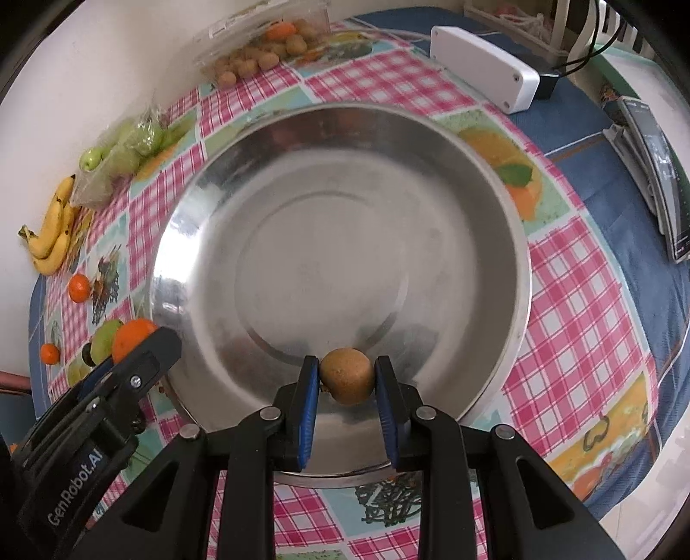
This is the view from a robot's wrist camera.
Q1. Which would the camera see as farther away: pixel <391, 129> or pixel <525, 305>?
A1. Pixel <391, 129>

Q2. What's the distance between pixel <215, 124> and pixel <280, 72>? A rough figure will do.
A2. Approximately 10 centimeters

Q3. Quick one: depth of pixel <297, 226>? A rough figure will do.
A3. Approximately 17 centimeters

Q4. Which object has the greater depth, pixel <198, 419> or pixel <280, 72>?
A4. Pixel <280, 72>

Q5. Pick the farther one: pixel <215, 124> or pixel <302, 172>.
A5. Pixel <215, 124>

